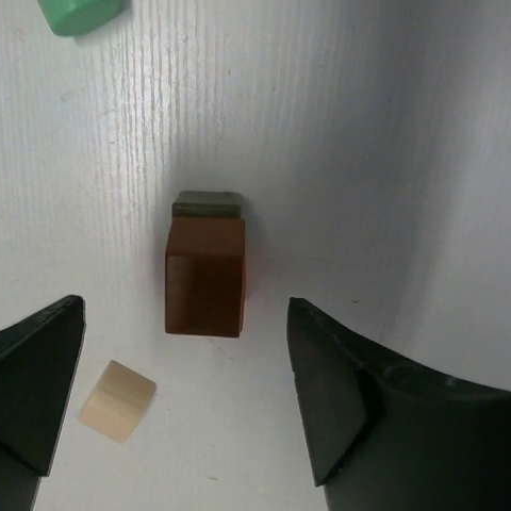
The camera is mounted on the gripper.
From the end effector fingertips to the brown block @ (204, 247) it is 1 inch.
